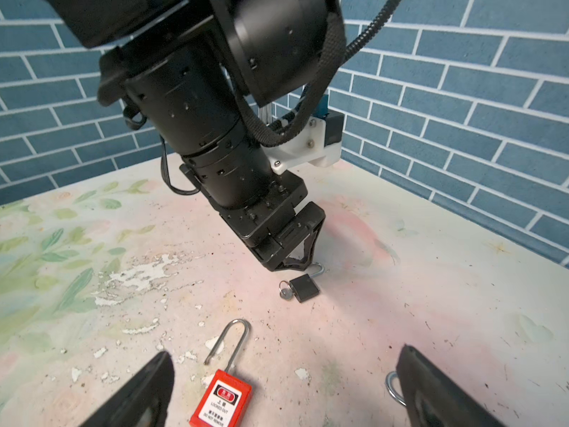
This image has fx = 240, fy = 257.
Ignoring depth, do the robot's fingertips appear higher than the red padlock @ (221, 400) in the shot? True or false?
True
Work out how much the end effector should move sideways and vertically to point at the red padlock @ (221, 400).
Left by 54 millimeters, then down by 146 millimeters
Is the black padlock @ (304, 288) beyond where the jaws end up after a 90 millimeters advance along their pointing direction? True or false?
True
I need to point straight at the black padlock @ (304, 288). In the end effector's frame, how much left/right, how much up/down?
Right by 33 millimeters, then down by 129 millimeters
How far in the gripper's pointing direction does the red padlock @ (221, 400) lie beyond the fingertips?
About 67 millimeters
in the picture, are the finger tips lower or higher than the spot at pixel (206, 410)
Higher
